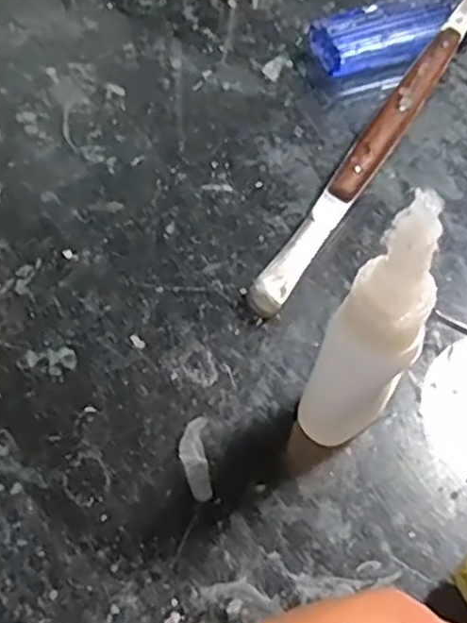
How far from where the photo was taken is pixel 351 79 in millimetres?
266

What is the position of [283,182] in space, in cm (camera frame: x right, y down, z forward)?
(1.7, -4.5, 24.4)

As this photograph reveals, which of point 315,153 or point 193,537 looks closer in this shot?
point 193,537

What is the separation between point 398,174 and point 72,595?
0.557 feet

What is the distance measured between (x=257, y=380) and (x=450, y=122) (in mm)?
125

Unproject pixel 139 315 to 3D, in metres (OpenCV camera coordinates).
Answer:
(-0.029, 0.001, 0.216)

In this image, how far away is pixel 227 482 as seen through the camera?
192 millimetres

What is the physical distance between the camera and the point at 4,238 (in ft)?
0.745

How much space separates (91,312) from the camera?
217mm

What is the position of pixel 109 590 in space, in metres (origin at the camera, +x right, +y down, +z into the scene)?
(-0.031, 0.070, 0.175)

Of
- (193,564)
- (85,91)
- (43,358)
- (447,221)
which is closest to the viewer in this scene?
(193,564)

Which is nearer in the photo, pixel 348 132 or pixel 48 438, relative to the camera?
pixel 48 438

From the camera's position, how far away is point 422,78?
0.816 ft

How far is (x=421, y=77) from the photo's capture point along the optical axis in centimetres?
24.9

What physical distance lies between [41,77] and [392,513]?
199 millimetres

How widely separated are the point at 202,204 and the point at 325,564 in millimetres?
120

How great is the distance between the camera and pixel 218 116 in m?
0.258

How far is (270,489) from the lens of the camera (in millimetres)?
191

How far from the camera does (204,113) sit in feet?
0.847

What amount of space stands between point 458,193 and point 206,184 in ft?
0.281

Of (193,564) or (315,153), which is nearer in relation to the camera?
(193,564)

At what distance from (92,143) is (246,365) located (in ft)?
0.333

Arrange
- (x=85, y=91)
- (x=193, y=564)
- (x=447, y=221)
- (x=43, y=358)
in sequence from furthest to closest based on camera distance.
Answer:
(x=85, y=91)
(x=447, y=221)
(x=43, y=358)
(x=193, y=564)
